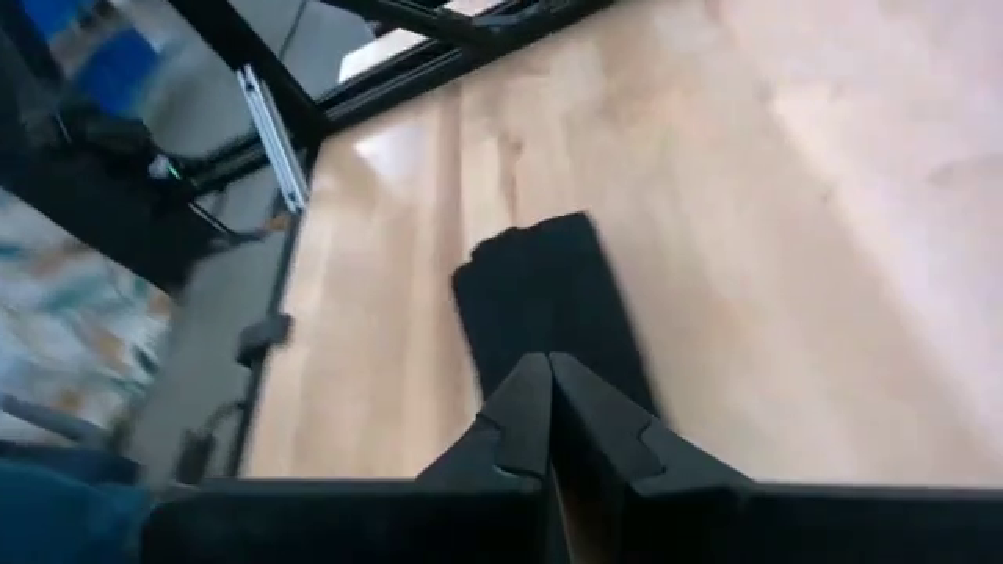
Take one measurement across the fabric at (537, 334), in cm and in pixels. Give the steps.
Real span ~ 8.6 cm
Edges: (471, 355), (623, 309)
Apparent span = sqrt((623 - 471)**2 + (355 - 309)**2) = 159 px
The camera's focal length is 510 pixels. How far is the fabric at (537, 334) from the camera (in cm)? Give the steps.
Distance = focal length * real span / apparent span = 510 * 8.6 / 159 = 27.6 cm
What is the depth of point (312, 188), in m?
0.53
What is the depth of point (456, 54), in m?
0.52
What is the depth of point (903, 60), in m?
0.31
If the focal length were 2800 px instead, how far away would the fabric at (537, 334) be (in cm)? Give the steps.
Distance = focal length * real span / apparent span = 2800 * 8.6 / 159 = 151.4 cm
